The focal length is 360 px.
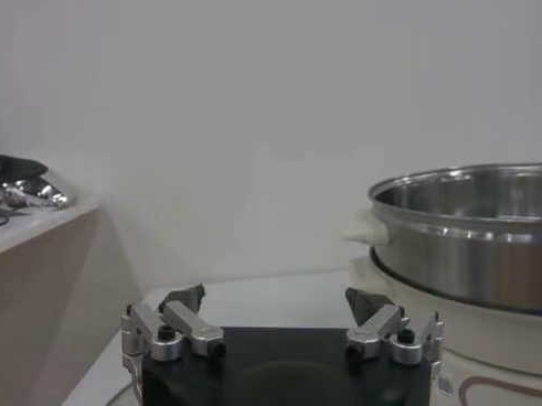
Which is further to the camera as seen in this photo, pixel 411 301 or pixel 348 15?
pixel 348 15

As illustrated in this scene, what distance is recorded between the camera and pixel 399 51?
2.196 feet

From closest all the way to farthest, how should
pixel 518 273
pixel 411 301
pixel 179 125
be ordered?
pixel 518 273, pixel 411 301, pixel 179 125

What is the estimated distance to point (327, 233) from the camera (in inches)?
29.41

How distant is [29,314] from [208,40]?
729 millimetres

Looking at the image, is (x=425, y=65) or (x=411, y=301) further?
(x=425, y=65)

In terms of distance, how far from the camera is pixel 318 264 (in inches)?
29.88

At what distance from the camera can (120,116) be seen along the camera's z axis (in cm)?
71.7

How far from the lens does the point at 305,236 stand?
0.751 metres

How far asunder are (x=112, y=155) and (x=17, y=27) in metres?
0.303

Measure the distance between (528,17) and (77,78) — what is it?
84.0 cm

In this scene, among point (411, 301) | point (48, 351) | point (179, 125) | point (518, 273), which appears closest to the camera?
point (518, 273)

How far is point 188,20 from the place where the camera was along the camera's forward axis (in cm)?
67.5

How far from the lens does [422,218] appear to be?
1.003 ft

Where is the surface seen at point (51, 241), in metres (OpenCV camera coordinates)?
(-0.479, 0.083, 0.775)

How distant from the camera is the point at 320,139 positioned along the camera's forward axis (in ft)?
2.326

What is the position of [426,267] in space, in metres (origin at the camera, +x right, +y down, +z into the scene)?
(0.130, 0.054, 0.306)

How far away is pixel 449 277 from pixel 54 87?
0.770m

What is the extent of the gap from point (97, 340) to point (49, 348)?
123 mm

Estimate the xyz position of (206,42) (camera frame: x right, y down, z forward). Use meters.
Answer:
(-0.121, -0.302, 0.681)

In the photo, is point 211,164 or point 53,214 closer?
point 53,214

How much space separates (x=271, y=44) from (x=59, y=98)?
43.7 cm

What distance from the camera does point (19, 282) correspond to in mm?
802
